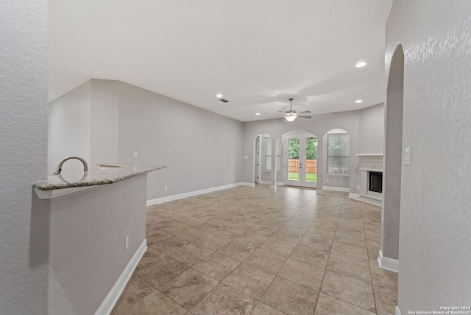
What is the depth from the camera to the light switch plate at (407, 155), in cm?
139.3
